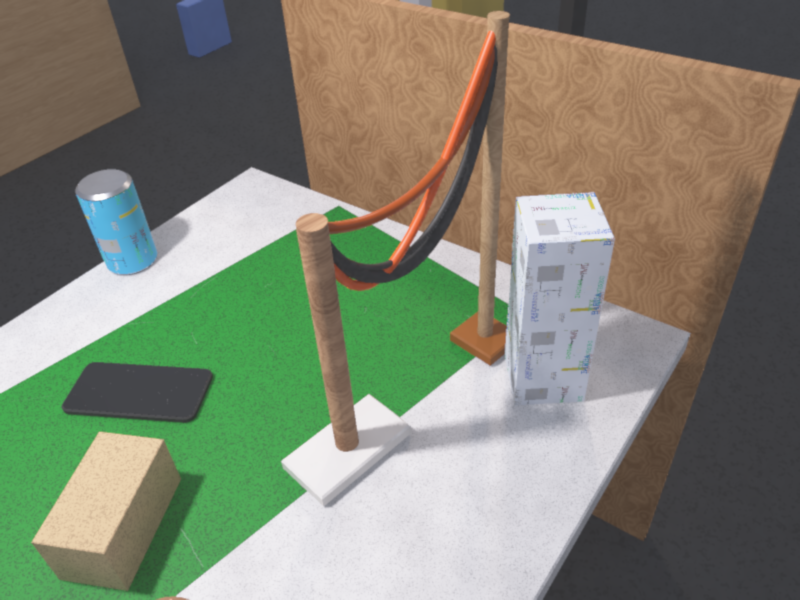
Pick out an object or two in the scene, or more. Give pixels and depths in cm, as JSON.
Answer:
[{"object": "can", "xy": [117, 221], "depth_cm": 85.8}]

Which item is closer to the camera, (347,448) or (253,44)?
(347,448)

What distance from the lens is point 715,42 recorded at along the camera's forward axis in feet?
9.463

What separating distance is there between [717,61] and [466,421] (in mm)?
2574

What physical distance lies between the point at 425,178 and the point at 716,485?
3.505ft

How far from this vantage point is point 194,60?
301.3 centimetres

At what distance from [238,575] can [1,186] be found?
7.084ft

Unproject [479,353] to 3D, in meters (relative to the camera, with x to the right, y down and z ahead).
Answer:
(0.086, 0.058, 0.764)

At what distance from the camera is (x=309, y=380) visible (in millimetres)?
761

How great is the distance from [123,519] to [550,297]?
15.92 inches

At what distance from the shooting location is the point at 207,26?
3.002 meters

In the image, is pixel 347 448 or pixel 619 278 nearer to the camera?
pixel 347 448

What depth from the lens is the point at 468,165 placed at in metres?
0.608

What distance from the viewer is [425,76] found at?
0.967 m

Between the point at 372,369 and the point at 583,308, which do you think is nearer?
the point at 583,308

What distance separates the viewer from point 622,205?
89.9cm

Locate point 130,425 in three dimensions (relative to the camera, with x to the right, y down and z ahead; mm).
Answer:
(-277, 129, 727)

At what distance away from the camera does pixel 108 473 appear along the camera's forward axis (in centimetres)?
60.8
